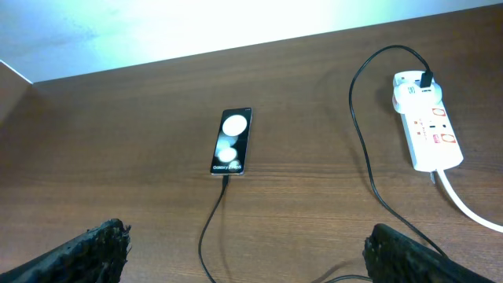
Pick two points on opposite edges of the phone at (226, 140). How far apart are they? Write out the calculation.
True span ≈ 7.0 cm
Edge pixels: (216, 139), (247, 143)
Apparent span = sqrt((247 - 216)^2 + (143 - 139)^2) = 31 px
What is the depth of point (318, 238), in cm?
39.8
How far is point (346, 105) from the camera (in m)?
0.525
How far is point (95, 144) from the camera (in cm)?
66.5
